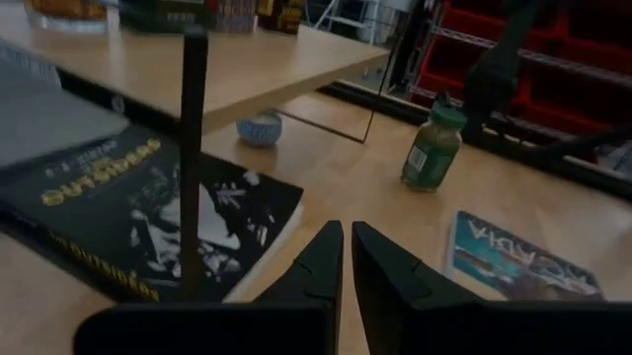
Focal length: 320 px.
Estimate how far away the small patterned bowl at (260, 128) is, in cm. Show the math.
Physical span ~ 5.9 cm
Edge pixels: (238, 133), (281, 126)
Span in the image = sqrt((281 - 238)**2 + (133 - 126)**2) = 44 px
Depth = focal length * physical span / span in the image = 320 * 5.9 / 44 = 42.9 cm
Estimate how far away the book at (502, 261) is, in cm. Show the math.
Physical span ~ 15.5 cm
Edge pixels: (450, 241), (599, 299)
Span in the image = sqrt((599 - 450)**2 + (299 - 241)**2) = 160 px
Depth = focal length * physical span / span in the image = 320 * 15.5 / 160 = 31.0 cm
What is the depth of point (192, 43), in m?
0.11
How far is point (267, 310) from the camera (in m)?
0.04
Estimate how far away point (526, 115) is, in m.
1.68
